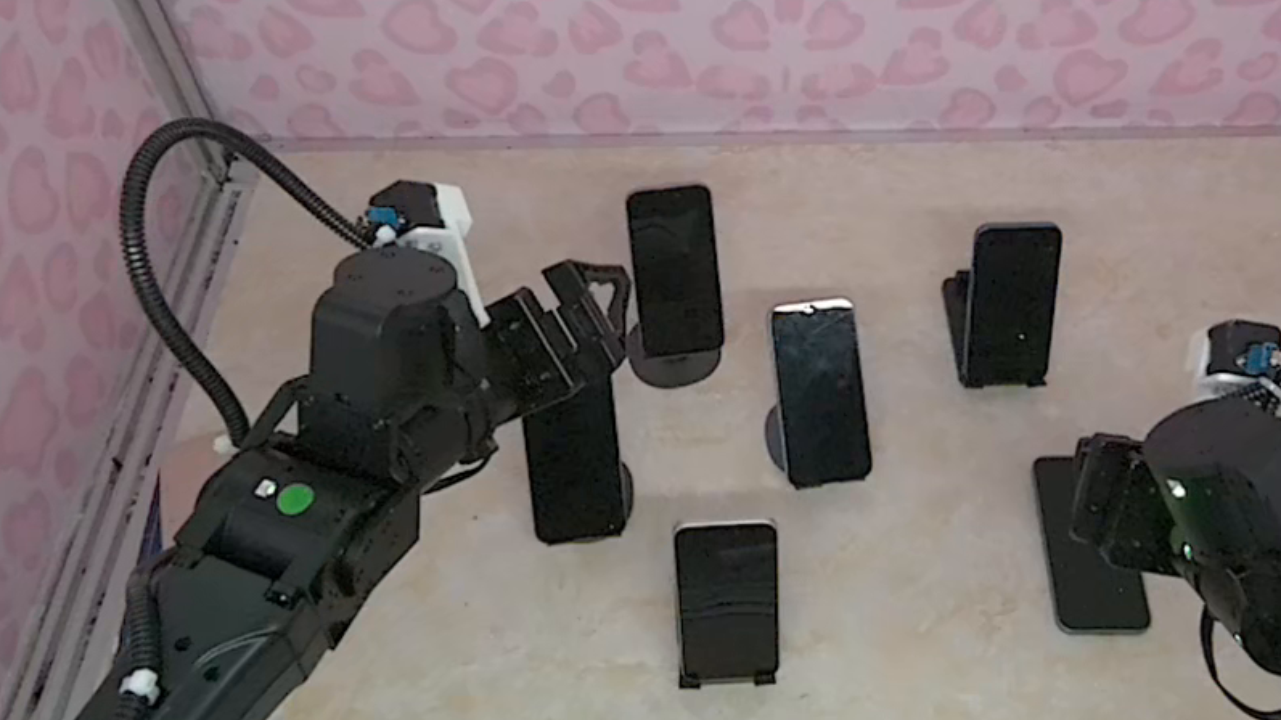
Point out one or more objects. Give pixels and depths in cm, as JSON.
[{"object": "front centre black phone", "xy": [722, 629], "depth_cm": 83.9}, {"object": "left black phone", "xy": [572, 455], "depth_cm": 90.9}, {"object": "back centre black phone", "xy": [671, 224], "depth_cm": 97.0}, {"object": "centre silver-edged black phone", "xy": [823, 410], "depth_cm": 95.8}]
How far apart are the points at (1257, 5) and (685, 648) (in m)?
0.80
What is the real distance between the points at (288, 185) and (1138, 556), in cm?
50.1
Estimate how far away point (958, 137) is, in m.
1.24
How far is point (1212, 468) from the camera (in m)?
0.54
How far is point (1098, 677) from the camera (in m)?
0.89
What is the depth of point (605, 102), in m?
1.23
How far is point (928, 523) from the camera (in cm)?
96.9
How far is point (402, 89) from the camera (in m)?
1.21
